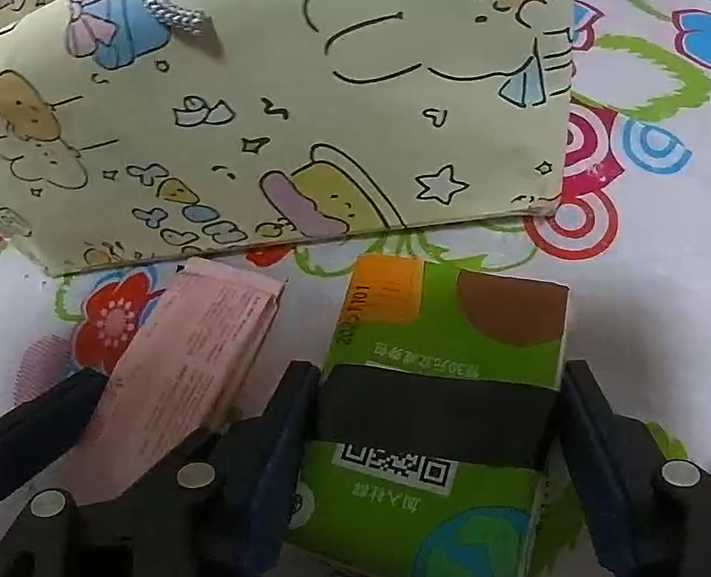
(1) Depth estimate for pixel (x=198, y=315), please.
Solution: 151mm.
(2) How far from the camera would you say pixel (x=294, y=256) is?
Solution: 166mm.
(3) At what distance from the camera does pixel (x=61, y=202) appear?
Solution: 144mm.
(4) Which has more distance from the camera: pixel (x=316, y=337) or pixel (x=304, y=156)?
Solution: Pixel (x=316, y=337).
(5) Depth to pixel (x=174, y=272), please.
Solution: 173mm.
(6) What's the camera depth reading for pixel (x=188, y=47)?
Solution: 99mm.
